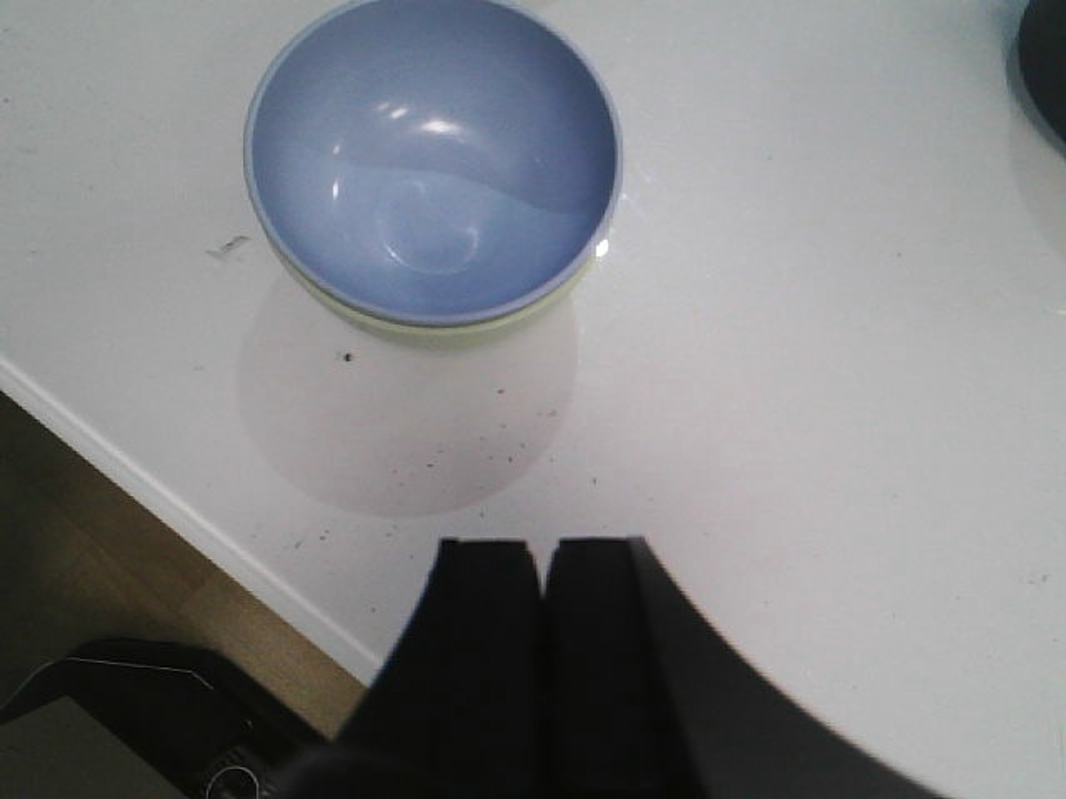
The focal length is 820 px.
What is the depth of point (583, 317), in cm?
35.6
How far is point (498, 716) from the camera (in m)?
0.080
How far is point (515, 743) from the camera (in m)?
0.077
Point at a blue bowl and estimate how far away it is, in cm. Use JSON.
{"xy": [435, 157], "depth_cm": 35.2}
